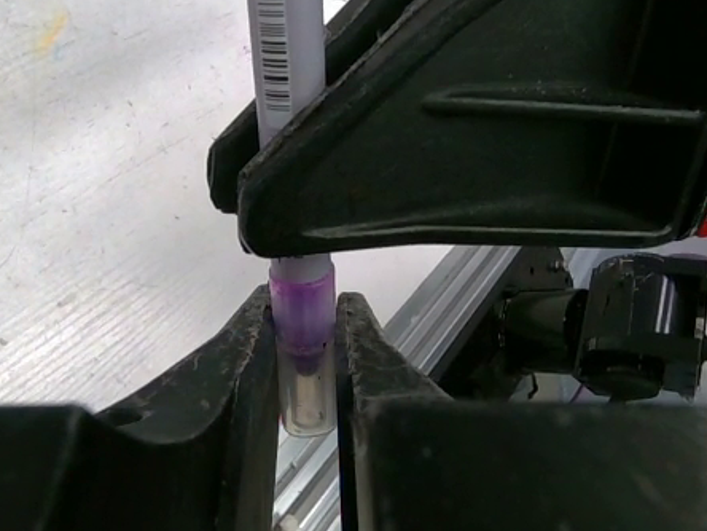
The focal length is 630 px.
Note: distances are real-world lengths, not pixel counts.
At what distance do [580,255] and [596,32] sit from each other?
51.2 cm

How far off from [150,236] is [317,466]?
16.5cm

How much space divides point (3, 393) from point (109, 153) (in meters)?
0.112

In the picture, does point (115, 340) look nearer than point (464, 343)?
Yes

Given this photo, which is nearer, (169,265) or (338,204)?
(338,204)

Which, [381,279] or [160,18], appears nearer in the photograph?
[160,18]

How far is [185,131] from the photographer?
0.312 metres

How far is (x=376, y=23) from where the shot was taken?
0.110m

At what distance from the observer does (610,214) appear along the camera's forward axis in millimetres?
118

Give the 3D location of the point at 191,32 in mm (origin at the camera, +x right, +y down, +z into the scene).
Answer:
(-84, -121, 316)

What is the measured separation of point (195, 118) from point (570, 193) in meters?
0.241

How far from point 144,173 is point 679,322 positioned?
31.0 cm

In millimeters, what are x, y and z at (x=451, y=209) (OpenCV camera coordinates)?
(17, -10, 110)

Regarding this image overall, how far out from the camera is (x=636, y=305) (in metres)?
0.382

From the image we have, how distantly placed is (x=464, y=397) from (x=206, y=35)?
297 millimetres

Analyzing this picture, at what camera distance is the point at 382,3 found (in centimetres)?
11.0

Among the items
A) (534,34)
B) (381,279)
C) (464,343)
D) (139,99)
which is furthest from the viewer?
(464,343)

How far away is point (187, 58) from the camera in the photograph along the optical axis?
0.314m

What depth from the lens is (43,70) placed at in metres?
0.264

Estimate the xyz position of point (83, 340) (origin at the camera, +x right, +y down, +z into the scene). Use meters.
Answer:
(-0.119, 0.033, 0.273)

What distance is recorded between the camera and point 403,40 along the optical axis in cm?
9.3

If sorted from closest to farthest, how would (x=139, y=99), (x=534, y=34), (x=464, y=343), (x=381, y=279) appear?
(x=534, y=34) → (x=139, y=99) → (x=381, y=279) → (x=464, y=343)

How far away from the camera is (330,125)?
9.3 centimetres
